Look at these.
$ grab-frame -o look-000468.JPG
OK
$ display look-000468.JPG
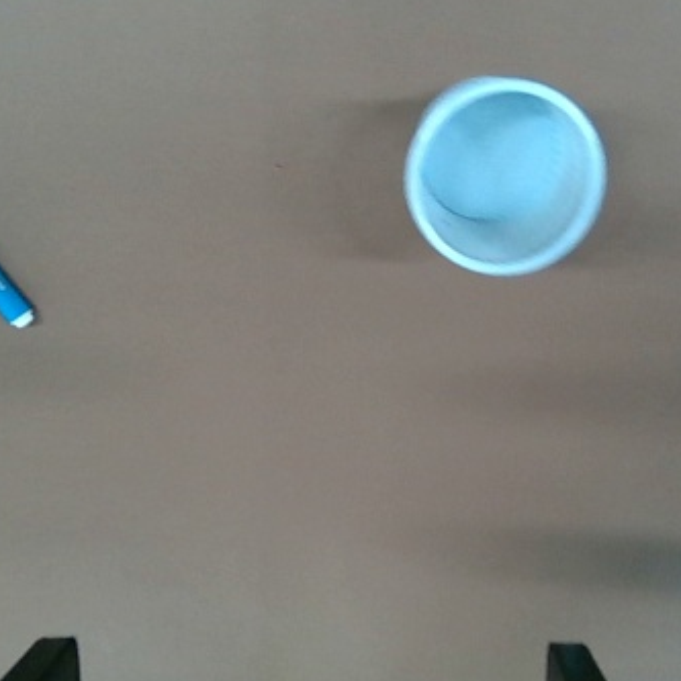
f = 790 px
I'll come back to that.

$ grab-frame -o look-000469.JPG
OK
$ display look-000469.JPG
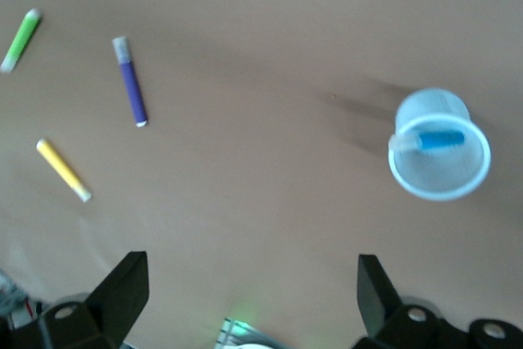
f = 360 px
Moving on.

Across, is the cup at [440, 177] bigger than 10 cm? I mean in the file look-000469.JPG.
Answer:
no
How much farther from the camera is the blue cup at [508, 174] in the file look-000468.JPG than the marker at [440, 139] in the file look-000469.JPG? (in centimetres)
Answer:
8.1
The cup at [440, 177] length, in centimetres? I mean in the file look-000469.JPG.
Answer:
12.5
